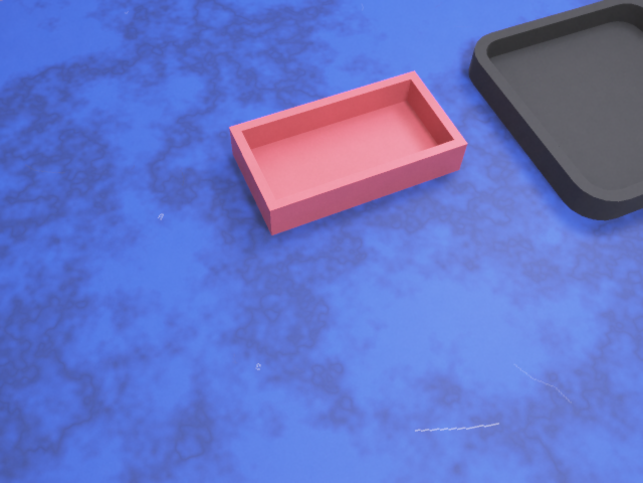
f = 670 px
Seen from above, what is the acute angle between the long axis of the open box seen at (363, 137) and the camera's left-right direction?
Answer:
roughly 24°
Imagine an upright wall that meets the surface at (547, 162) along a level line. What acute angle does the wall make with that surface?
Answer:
roughly 0°
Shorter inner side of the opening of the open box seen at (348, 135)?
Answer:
roughly 5 cm
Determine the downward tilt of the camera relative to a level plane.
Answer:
roughly 57°
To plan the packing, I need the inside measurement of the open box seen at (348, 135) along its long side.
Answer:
roughly 10 cm
